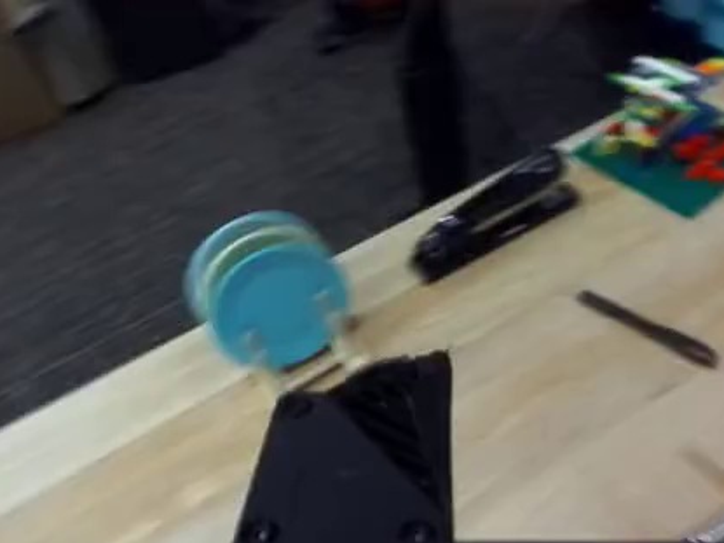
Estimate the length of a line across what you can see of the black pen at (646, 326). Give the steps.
Actual size ≈ 13.0 cm
Opposite edges: (577, 292), (717, 362)
Size in the image = √((717 − 577)² + (362 − 292)²) = 157 px
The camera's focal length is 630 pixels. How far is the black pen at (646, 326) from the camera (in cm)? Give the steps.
Depth = focal length × actual size ÷ size in the image = 630 × 13.0 ÷ 157 = 52.2 cm
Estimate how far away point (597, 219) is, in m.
0.64
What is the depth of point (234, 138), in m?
2.46
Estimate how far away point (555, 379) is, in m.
0.52
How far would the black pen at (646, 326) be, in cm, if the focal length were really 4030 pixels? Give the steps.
Depth = focal length × actual size ÷ size in the image = 4030 × 13.0 ÷ 157 = 333.7 cm
